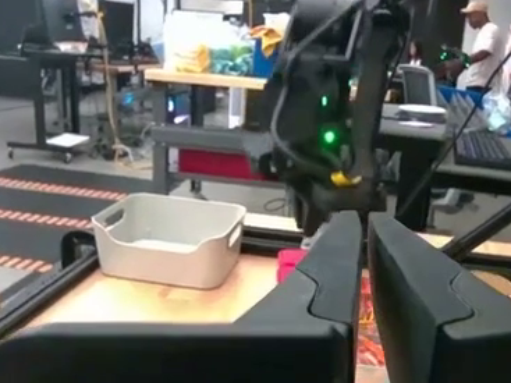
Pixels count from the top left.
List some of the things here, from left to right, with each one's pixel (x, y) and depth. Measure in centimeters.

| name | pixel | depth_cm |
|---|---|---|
| beige plastic bin | [156, 238] | 74.2 |
| computer monitor | [419, 84] | 219.9 |

